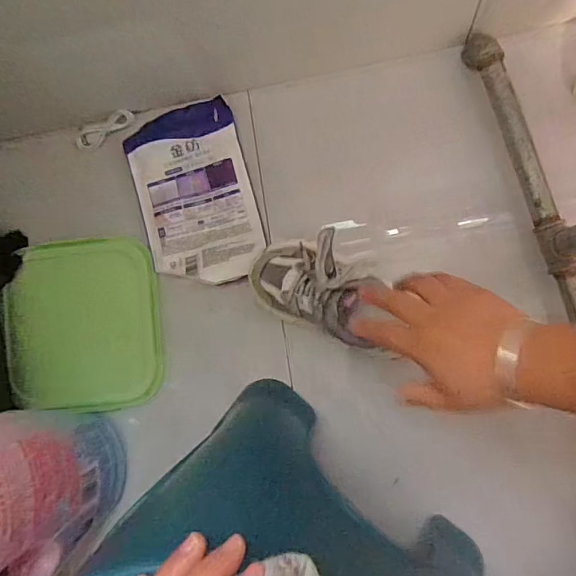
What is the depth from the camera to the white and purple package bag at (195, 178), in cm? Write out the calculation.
Edge pixels: (172, 109), (219, 284)
Real size parallel to the image plane ≈ 21.6 cm
Size in pixels = √((219 - 172)² + (284 - 109)²) = 181 px
Focal length ≈ 460 px
Depth = focal length · real size / size in pixels = 460 · 21.6 / 181 = 54.9 cm
